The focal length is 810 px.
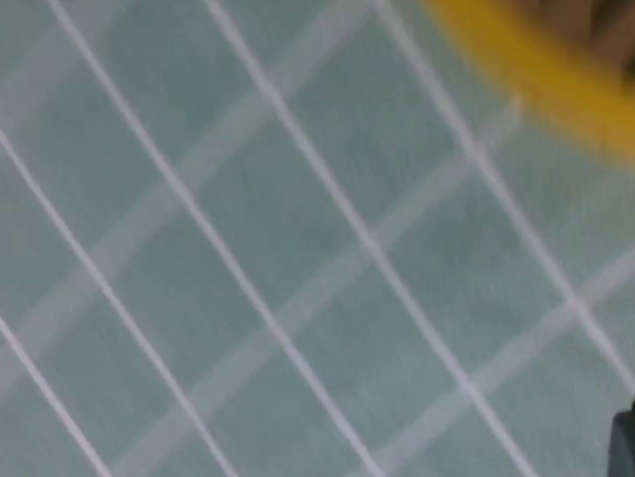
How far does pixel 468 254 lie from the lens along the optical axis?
241 millimetres

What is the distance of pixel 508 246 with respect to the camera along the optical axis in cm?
23.7

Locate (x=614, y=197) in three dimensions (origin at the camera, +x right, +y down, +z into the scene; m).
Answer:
(0.085, -0.012, 0.225)

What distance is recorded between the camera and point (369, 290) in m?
0.25

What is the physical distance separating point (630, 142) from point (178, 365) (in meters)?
0.16

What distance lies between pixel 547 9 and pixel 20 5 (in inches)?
6.66

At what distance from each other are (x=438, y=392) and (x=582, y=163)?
0.08 meters

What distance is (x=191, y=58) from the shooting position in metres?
0.26

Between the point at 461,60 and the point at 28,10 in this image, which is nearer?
the point at 461,60

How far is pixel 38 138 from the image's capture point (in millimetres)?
285

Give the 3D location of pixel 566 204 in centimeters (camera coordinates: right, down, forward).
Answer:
(7.2, -1.0, 23.0)

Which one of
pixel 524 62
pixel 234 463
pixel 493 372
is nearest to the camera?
pixel 524 62

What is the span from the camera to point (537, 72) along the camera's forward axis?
0.22 metres

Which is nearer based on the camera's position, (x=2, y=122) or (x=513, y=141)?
(x=513, y=141)

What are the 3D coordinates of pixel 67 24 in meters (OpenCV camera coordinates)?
(-0.079, -0.068, 0.275)

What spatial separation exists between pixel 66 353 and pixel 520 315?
0.16 m

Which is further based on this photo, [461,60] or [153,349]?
[153,349]

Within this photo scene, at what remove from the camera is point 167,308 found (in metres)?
0.28

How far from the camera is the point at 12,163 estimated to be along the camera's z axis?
0.949 ft

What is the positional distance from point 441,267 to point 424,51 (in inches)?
2.54

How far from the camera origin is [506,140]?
0.766 ft

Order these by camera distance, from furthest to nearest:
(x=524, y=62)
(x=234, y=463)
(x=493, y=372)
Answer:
(x=234, y=463)
(x=493, y=372)
(x=524, y=62)
